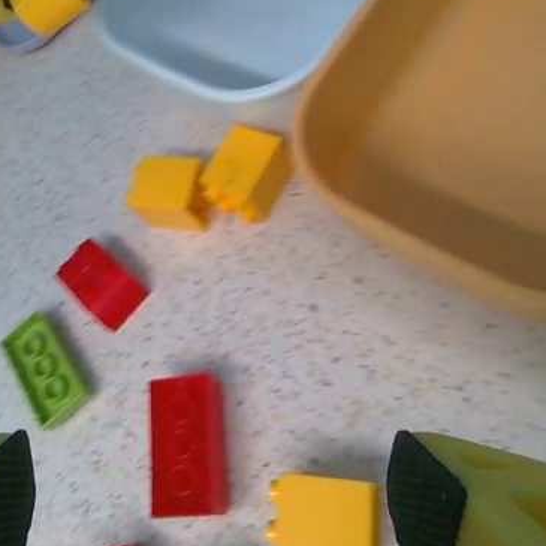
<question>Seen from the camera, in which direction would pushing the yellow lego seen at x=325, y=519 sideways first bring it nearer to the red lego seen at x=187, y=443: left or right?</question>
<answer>Left.</answer>
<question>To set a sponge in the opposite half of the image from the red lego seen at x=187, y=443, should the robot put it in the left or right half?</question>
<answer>Right.</answer>
